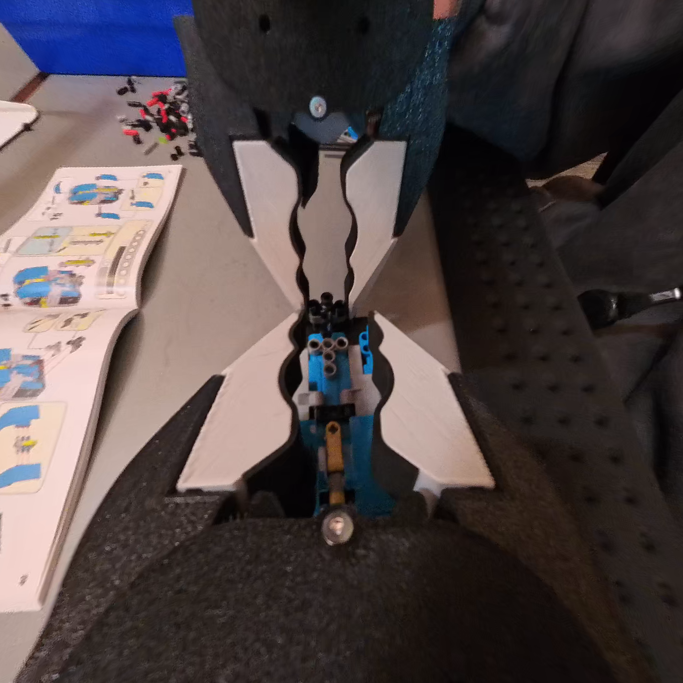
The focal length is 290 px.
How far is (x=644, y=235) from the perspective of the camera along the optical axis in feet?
0.722

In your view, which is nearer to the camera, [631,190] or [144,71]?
[631,190]

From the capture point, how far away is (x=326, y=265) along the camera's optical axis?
10.19 inches

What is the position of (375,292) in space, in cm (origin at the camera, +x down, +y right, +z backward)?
(-4.2, 2.9, -24.6)

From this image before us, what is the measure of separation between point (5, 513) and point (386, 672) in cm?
23.9

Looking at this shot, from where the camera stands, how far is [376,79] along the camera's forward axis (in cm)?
9.6

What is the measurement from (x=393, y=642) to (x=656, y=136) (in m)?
0.366

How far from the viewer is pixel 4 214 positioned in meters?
0.276

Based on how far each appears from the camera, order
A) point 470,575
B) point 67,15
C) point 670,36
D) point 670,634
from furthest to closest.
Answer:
point 67,15 > point 670,36 > point 670,634 > point 470,575

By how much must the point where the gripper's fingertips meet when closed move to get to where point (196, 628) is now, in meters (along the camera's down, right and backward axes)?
(0.055, -0.020, 0.112)

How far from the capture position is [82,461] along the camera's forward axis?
17.7 cm

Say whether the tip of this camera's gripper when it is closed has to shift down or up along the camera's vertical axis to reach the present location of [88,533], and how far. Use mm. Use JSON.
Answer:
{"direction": "down", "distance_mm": 51}

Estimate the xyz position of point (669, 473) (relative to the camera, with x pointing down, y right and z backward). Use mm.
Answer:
(78, 194, -169)

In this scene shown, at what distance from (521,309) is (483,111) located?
0.172 m

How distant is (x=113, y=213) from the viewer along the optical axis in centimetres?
27.4

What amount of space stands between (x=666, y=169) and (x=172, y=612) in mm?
346

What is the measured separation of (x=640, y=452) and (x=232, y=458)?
0.235 meters

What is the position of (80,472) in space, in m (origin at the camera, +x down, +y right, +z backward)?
(0.080, -0.160, -0.176)

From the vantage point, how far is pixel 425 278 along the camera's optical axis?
0.835ft

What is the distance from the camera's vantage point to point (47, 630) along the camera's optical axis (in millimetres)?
45

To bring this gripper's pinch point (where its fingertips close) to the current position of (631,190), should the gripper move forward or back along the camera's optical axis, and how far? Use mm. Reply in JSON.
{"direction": "forward", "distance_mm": 79}

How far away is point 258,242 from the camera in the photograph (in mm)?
142

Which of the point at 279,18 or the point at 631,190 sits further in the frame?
the point at 631,190

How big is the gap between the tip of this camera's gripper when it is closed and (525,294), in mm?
163

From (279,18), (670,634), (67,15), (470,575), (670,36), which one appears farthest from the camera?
(67,15)

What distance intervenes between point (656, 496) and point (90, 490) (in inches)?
13.03
